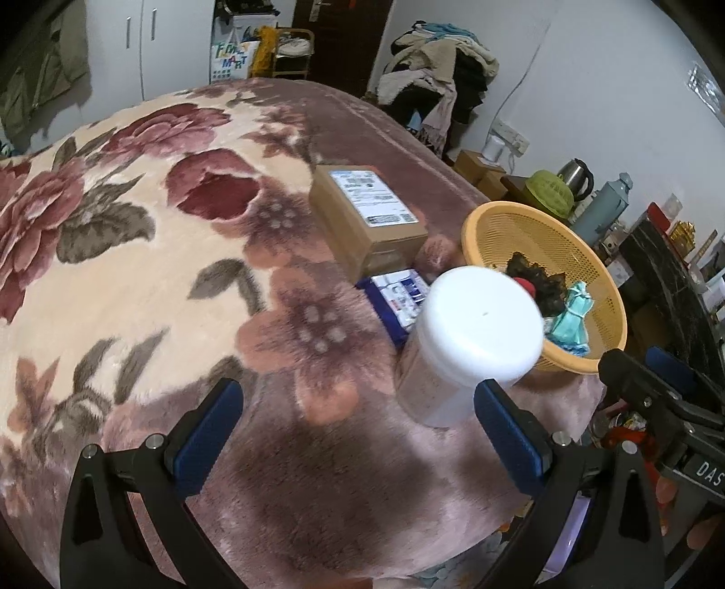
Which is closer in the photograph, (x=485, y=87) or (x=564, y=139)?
(x=564, y=139)

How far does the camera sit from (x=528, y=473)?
60 mm

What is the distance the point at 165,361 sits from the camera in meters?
0.24

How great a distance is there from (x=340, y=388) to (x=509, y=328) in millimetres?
169

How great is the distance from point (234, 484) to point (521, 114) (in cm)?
184.7

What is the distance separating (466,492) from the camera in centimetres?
22.1

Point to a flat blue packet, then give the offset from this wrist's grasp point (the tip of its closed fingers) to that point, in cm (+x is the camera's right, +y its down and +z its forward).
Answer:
(399, 295), offset (4.4, -4.3, 19.8)

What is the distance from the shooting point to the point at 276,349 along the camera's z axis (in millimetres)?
273

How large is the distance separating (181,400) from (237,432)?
0.07m

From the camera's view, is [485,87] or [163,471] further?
[485,87]

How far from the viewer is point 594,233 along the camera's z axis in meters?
0.73

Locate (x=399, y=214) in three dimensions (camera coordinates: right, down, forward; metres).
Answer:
(0.047, -0.111, 0.339)

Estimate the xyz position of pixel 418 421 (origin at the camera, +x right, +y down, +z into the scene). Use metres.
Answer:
(0.057, 0.119, 0.259)

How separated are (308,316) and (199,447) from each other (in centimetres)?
23.0

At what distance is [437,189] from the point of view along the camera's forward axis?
0.49 meters

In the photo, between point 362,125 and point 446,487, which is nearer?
point 446,487

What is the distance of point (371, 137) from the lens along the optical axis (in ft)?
1.87

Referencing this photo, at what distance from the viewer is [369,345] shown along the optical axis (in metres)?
0.30
